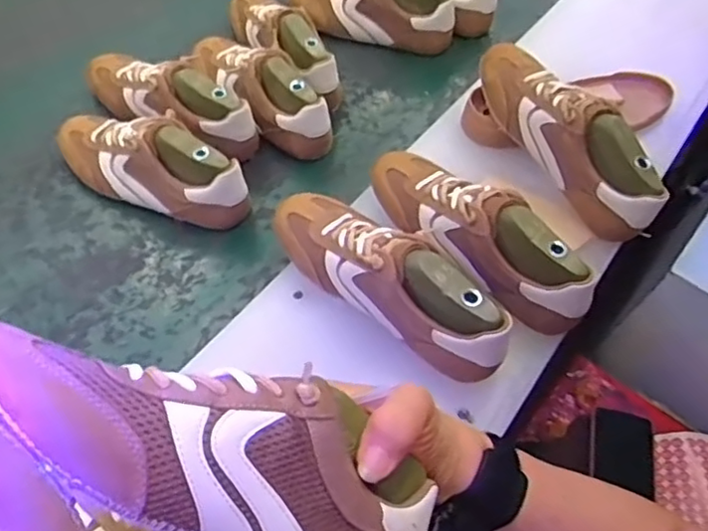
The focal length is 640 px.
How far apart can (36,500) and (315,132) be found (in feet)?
1.893

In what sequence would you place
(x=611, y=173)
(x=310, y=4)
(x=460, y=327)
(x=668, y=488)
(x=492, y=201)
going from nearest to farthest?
1. (x=460, y=327)
2. (x=492, y=201)
3. (x=611, y=173)
4. (x=668, y=488)
5. (x=310, y=4)

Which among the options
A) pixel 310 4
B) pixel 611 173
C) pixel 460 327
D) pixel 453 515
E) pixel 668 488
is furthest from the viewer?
pixel 310 4

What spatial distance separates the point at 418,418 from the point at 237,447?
4.01 inches

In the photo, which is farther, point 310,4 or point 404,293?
point 310,4

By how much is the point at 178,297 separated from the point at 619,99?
571mm

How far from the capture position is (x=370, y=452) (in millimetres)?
312

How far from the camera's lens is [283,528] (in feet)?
0.928

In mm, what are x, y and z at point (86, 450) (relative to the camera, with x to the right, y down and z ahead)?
(-101, 70, 241)

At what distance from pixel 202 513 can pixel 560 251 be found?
14.70 inches

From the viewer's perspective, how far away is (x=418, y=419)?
330 millimetres

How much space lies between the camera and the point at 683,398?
891 mm

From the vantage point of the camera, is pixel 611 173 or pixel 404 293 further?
pixel 611 173

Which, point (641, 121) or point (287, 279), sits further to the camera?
point (641, 121)

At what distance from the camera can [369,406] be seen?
0.351 metres

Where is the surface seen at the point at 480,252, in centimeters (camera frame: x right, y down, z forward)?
(11.1, -1.2, 56.0)

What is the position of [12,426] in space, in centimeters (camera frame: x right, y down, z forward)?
(-12.4, 5.8, 23.2)

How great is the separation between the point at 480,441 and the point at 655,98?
56.2 cm

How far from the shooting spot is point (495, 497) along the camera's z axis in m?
0.385

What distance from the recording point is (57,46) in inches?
38.26

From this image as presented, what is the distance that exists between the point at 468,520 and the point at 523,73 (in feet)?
1.563

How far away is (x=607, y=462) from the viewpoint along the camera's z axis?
2.603ft

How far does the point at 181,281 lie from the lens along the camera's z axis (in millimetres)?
660
